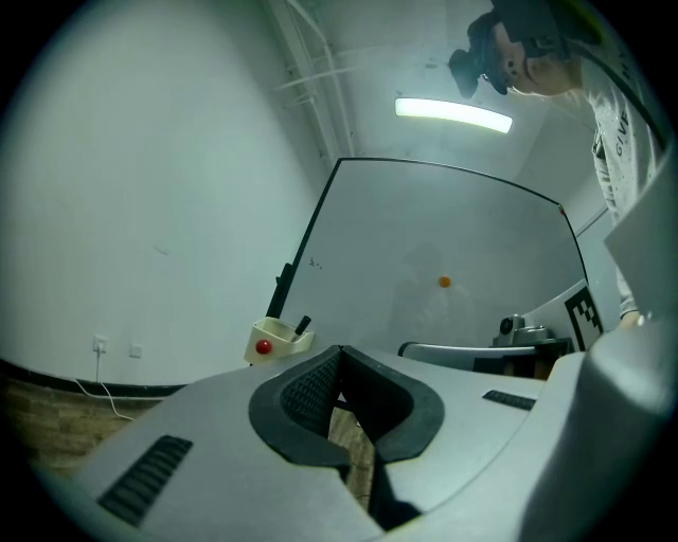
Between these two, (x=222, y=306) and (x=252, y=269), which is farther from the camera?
(x=252, y=269)

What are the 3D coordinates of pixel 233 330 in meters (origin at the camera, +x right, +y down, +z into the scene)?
(-1.068, 0.623, 1.390)

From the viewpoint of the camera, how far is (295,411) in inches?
2.38

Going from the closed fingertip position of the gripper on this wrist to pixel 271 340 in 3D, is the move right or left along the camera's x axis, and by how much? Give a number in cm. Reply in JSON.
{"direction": "left", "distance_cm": 16.0}

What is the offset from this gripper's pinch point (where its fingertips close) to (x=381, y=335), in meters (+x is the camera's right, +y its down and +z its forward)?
(0.103, 0.119, 0.284)

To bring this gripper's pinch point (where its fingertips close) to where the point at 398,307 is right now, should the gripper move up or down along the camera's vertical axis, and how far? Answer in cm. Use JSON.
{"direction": "down", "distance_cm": 5.1}

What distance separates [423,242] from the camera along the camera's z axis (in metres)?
0.477

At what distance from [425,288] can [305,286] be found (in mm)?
351

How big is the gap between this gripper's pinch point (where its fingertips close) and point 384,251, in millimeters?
411

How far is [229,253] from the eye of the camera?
130.3cm

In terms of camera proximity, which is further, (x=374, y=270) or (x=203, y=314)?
(x=203, y=314)

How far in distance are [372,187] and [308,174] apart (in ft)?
7.004

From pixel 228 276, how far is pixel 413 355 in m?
1.626

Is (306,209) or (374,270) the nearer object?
(374,270)

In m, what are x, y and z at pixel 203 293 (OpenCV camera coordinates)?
(-1.133, 0.205, 1.100)

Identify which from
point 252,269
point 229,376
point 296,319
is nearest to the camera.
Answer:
point 229,376

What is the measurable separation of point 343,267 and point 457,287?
1.133ft

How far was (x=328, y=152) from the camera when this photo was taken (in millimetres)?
2254

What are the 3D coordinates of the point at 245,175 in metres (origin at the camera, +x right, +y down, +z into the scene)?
(-0.913, -0.918, 1.293)

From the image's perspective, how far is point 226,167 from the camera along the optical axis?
3.567 feet

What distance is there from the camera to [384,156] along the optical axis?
7.793 feet

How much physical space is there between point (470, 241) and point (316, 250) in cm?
52.7

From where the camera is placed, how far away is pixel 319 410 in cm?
7.5

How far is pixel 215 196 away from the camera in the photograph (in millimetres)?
1073

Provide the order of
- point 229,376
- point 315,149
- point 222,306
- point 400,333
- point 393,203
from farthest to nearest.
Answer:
1. point 315,149
2. point 222,306
3. point 393,203
4. point 400,333
5. point 229,376

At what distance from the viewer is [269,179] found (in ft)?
5.219

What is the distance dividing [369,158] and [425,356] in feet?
2.772
